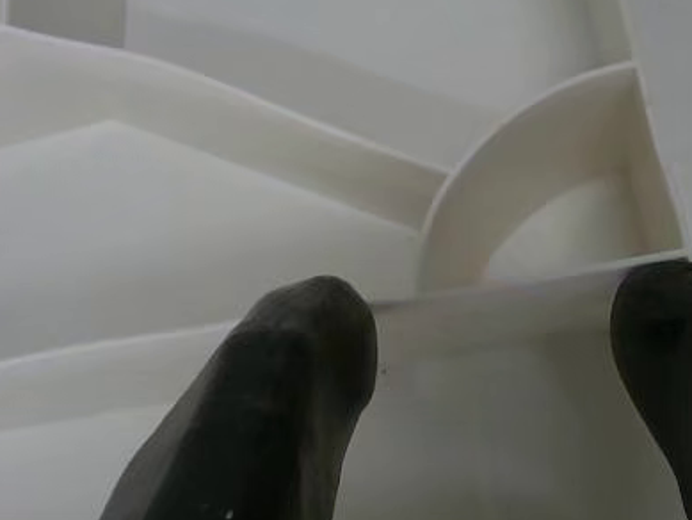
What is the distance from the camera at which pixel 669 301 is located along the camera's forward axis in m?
0.081

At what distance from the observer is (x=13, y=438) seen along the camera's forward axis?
0.140 meters

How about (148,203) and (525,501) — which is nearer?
(525,501)

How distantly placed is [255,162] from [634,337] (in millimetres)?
85

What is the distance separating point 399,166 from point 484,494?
0.056 metres

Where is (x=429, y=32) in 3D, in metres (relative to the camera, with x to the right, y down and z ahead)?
(0.018, -0.048, 0.153)

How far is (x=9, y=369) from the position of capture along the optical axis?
0.130m

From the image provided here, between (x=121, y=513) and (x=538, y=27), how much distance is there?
0.122m

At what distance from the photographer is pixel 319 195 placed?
0.140 m

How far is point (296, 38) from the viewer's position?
0.162 metres

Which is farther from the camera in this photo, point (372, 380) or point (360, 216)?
point (360, 216)

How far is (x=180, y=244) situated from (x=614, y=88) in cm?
8.7

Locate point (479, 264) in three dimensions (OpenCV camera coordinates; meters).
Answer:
(0.022, 0.001, 0.118)

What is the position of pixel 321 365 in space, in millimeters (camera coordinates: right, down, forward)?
(-2, 11, 78)

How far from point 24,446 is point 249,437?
0.299 feet

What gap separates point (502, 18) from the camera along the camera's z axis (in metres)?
0.149

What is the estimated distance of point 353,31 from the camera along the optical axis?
0.521ft

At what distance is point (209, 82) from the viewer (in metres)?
0.145

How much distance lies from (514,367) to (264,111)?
69 mm

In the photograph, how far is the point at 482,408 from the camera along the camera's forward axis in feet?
0.367
